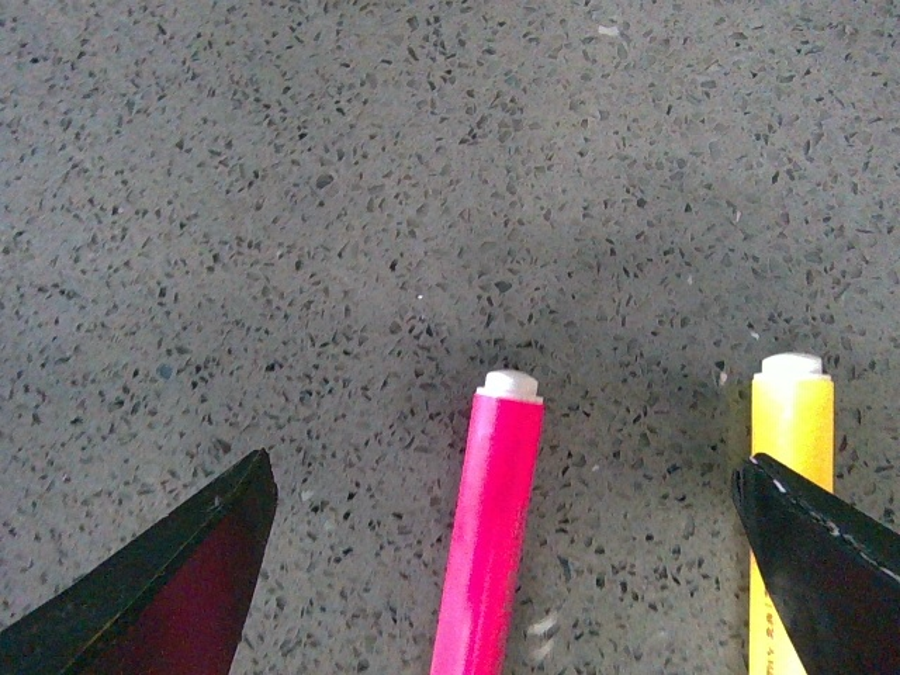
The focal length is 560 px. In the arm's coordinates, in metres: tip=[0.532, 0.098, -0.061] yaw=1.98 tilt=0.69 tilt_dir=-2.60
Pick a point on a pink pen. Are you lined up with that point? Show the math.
Pink pen: at (508, 407)
Spot straight below the gripper: (496, 465)
Error right in the picture ≈ 0.003 m
Error up in the picture ≈ 0.012 m
Picture right, in the arm's axes = (cos(yaw), sin(yaw)) = (cos(1.98), sin(1.98)) = (-0.398, 0.917)
Picture up, in the arm's axes = (-sin(yaw), cos(yaw)) = (-0.917, -0.398)
Move = error right × picture right + error up × picture up = 0.003 × (-0.398, 0.917) + 0.012 × (-0.917, -0.398) = (-0.012, -0.002) m
New position = tip + move = (0.532, 0.098) + (-0.012, -0.002) = (0.520, 0.096) m
Distance to move = √((-0.012)² + (-0.002)²) = 0.012 m
Lined up (within 0.02 m)? 0.012 < 0.02, so yes
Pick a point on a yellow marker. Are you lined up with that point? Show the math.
Yellow marker: at (792, 425)
Spot straight below the gripper: (496, 465)
Error right in the picture ≈ 0.060 m
Error up in the picture ≈ 0.009 m
Picture right, in the arm's axes = (cos(yaw), sin(yaw)) = (cos(1.98), sin(1.98)) = (-0.398, 0.917)
Picture up, in the arm's axes = (-sin(yaw), cos(yaw)) = (-0.917, -0.398)
Move = error right × picture right + error up × picture up = 0.060 × (-0.398, 0.917) + 0.009 × (-0.917, -0.398) = (-0.032, 0.051) m
New position = tip + move = (0.532, 0.098) + (-0.032, 0.051) = (0.500, 0.149) m
Distance to move = √((-0.032)² + 0.051²) = 0.060 m
Lined up (within 0.02 m)? 0.060 ≥ 0.02, so no
